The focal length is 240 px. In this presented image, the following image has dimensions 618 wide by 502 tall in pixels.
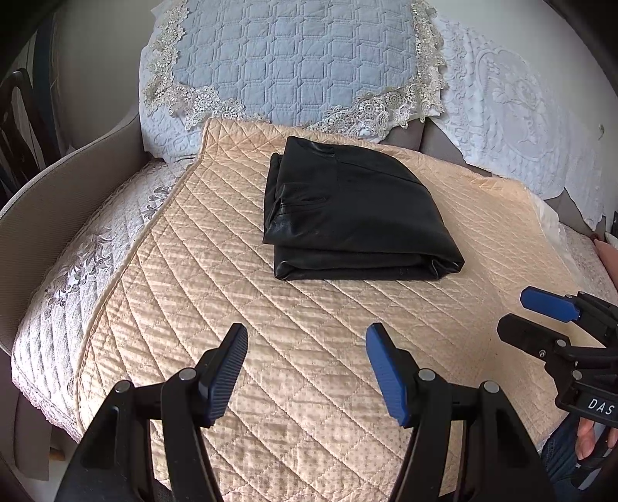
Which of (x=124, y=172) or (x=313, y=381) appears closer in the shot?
(x=313, y=381)

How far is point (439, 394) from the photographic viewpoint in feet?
0.201

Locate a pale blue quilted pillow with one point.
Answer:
(294, 58)

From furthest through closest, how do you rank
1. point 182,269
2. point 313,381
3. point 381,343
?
point 182,269, point 313,381, point 381,343

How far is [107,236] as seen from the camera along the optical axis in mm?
257

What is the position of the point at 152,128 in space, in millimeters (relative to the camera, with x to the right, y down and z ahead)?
(-369, -323, 412)

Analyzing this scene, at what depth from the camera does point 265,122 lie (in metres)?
0.426

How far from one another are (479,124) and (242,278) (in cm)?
65.2

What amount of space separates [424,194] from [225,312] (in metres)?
0.283

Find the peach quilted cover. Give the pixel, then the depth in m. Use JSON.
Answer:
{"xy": [240, 294], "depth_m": 0.212}

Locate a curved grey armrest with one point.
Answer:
(58, 193)

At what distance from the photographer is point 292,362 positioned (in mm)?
171

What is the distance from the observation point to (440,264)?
0.239m

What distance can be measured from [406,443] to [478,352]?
0.402 ft

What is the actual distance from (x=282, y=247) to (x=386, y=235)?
0.330 feet

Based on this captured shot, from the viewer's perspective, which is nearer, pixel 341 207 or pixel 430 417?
pixel 430 417

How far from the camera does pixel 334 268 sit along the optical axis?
0.231 meters

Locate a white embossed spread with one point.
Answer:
(510,100)

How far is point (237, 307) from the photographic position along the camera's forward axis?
201 mm

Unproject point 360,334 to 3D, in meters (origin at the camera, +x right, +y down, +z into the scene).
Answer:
(0.046, 0.061, 0.192)

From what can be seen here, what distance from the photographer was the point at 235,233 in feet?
0.901
